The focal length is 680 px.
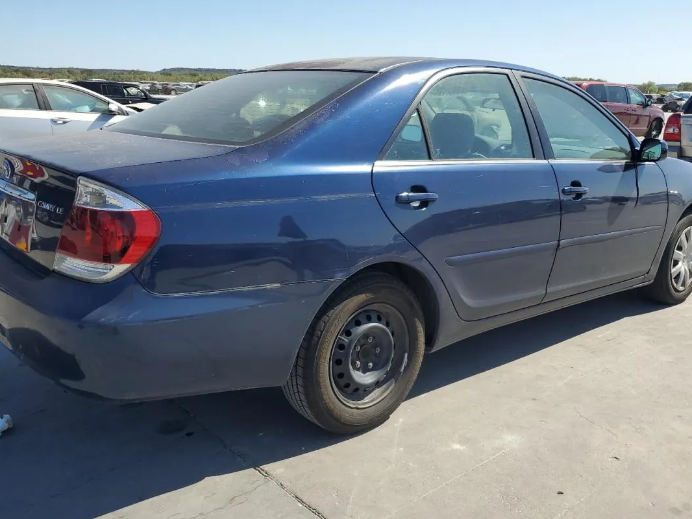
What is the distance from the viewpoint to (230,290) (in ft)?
8.08

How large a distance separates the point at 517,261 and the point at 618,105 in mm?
17950

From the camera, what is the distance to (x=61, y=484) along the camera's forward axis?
8.51 feet

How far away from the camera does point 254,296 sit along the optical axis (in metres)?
2.52

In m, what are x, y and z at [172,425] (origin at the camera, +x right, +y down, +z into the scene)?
(-0.79, 0.75, 3.08)

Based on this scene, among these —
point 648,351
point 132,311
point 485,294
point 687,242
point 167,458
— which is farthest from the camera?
point 687,242

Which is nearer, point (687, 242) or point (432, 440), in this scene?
point (432, 440)

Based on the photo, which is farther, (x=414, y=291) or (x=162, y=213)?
(x=414, y=291)

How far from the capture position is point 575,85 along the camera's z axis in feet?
13.8

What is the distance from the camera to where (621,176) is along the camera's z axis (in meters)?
4.13

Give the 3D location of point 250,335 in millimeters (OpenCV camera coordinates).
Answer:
(-355, 285, 2538)

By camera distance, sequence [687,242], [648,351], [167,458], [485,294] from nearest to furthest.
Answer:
[167,458], [485,294], [648,351], [687,242]

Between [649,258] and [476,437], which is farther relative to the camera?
[649,258]

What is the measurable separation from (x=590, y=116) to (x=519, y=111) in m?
0.74

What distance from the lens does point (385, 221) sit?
9.38 feet

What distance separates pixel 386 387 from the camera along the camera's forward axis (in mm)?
3133

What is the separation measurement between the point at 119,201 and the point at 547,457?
2036 mm

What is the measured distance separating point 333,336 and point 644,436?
1535 millimetres

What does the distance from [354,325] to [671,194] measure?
2.76 m

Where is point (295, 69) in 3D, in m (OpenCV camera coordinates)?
(-0.27, -0.99, 3.56)

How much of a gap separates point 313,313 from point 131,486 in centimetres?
97

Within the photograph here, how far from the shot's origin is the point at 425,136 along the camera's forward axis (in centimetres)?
314

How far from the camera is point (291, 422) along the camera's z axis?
10.3 ft
